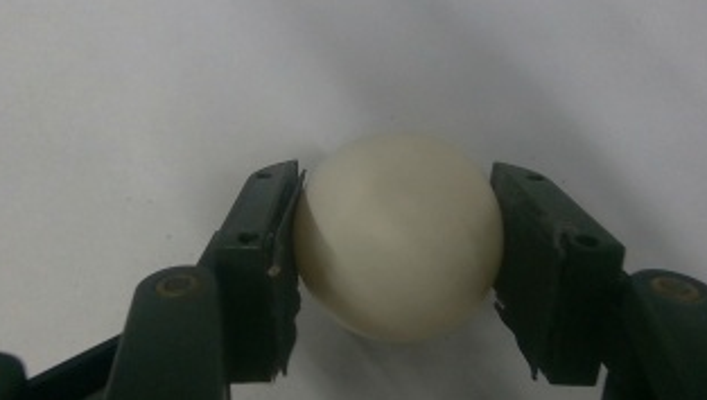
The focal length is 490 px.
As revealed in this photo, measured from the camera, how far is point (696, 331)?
58 mm

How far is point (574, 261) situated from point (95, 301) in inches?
4.25

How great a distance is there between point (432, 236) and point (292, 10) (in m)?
0.085

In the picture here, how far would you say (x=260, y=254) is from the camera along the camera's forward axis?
2.66 inches

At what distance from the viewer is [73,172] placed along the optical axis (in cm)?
12.2

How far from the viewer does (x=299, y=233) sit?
8.0 centimetres

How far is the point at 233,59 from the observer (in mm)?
126

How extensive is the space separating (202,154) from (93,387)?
71mm

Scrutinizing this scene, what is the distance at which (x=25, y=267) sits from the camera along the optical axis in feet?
0.393

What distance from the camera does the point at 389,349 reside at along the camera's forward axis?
0.122 meters

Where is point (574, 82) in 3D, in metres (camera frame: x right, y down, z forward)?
(0.059, -0.031, 0.130)

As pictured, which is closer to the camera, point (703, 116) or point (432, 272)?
point (432, 272)

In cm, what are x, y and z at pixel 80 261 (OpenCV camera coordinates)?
(-6.8, 1.5, 12.1)

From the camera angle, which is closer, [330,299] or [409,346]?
[330,299]

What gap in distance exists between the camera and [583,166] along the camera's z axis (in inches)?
5.06

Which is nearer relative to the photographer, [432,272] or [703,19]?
[432,272]

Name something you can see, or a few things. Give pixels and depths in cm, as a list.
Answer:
- small cream-white smooth ball (398,236): 7.1 cm
- white matte table sheet (91,41): 12.5 cm

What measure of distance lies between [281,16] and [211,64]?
0.074 ft
